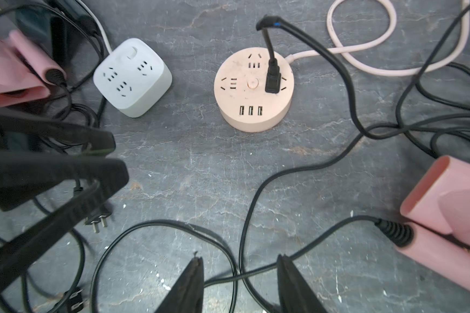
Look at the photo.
- forward fingertip travel left to the white power strip at (132,77) (cm): 23.0
- alignment offset from the gripper's centerline to the white power strip at (132,77) (cm): left by 16.4; up by 7.1
